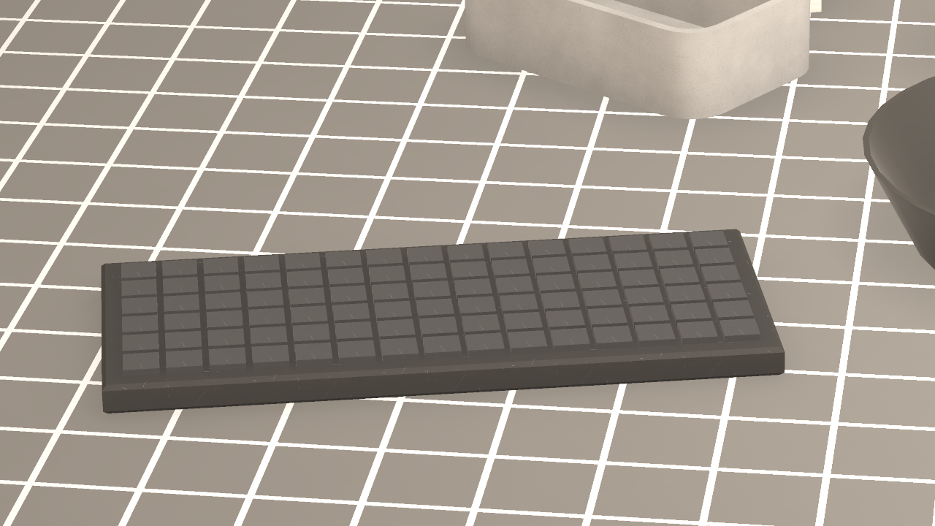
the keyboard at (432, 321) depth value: 6 ft
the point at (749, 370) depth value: 5 ft
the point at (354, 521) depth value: 5 ft
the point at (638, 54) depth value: 6 ft
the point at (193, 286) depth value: 6 ft
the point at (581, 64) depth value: 6 ft
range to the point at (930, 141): 6 ft
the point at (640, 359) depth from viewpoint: 5 ft
